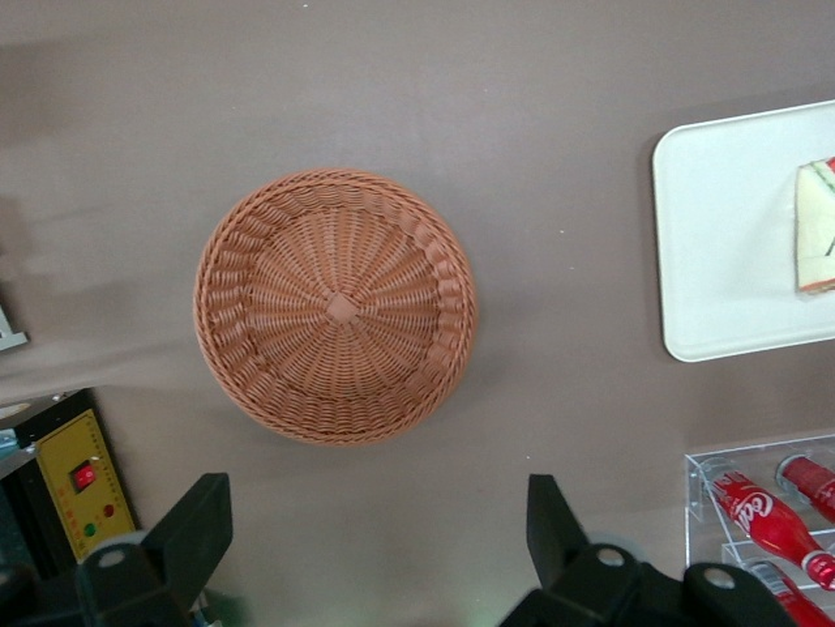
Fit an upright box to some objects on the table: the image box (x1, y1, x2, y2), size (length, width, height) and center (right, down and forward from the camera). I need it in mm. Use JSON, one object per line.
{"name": "round wicker basket", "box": [194, 170, 478, 445], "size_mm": [284, 281, 57], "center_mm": [-87, -5, 553]}

